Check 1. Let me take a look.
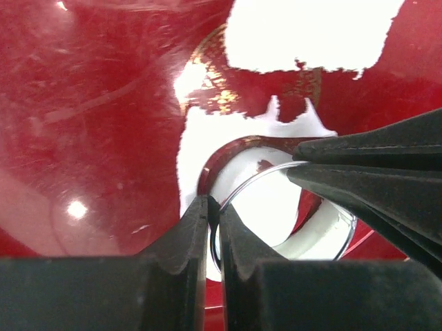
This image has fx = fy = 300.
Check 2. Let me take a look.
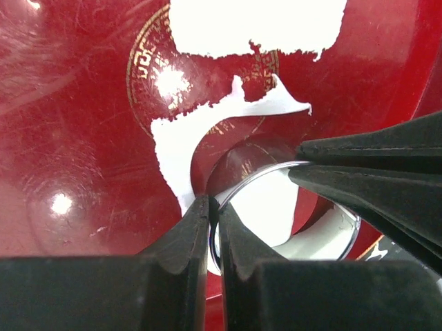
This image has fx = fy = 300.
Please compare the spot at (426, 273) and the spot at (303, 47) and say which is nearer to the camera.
The nearer one is the spot at (426, 273).
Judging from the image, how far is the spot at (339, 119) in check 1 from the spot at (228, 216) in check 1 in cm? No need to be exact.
I'd say 9 cm.
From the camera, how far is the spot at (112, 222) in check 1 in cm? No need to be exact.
That's 15 cm.
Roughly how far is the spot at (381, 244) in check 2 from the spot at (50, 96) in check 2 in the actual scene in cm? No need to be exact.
Somewhere around 26 cm.
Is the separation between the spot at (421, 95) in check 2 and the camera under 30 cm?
yes
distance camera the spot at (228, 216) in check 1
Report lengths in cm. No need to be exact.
About 11 cm.
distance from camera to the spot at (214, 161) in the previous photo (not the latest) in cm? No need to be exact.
Its depth is about 15 cm.
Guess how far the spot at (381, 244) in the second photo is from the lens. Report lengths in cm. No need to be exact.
About 25 cm from the camera.
